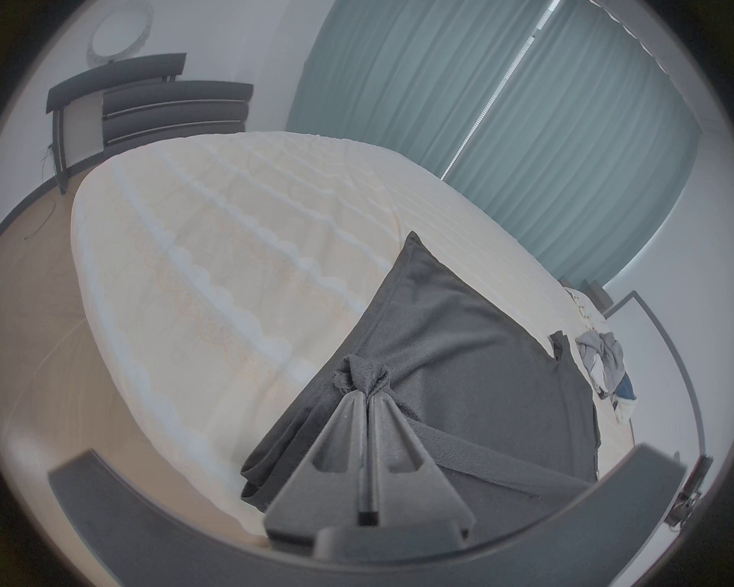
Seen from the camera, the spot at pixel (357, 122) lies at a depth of 1452 mm.
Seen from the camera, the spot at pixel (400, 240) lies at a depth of 282 mm.
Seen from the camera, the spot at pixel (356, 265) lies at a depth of 206 mm.
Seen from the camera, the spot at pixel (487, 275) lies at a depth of 352 mm.
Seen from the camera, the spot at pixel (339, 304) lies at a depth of 165 mm.
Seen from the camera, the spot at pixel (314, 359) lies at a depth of 128 mm.
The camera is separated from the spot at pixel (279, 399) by 103 mm.
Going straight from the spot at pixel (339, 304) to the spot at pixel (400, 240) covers 163 mm.
